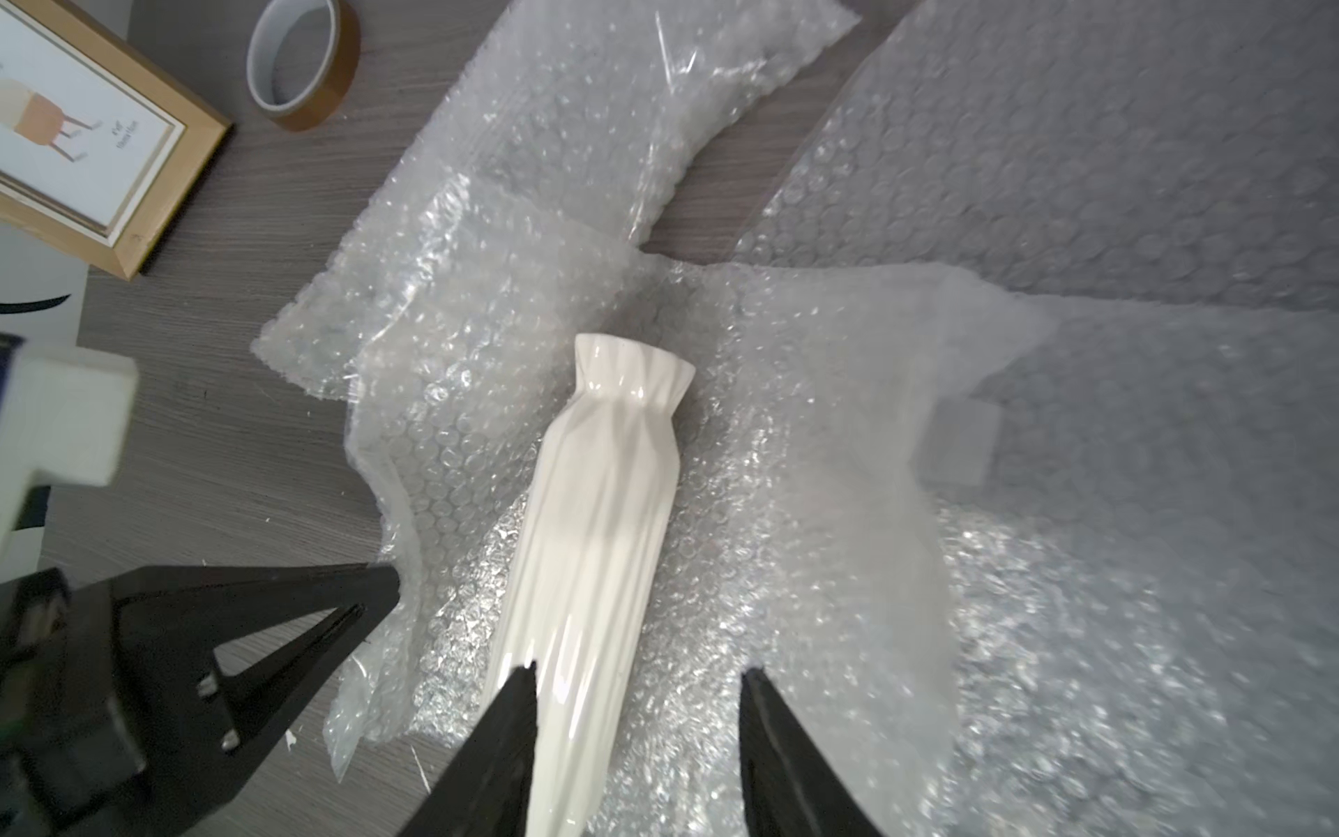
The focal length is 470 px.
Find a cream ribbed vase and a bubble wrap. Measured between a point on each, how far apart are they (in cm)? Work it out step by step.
Cream ribbed vase: pixel (607, 469), depth ≈ 17.2 cm
Bubble wrap: pixel (597, 88), depth ≈ 16.0 cm
Gap across the image ≈ 12.2 cm
Depth gap = 17.2 − 16.0 = 1.2 cm
Straight-line distance = √(gap across the image² + depth gap²) = √(12.2² + 1.2²) = 12.3 cm
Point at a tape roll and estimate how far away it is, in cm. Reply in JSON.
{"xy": [304, 111], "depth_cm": 30.4}
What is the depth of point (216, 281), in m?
0.339
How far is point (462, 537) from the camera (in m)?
0.214
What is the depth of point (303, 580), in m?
0.170
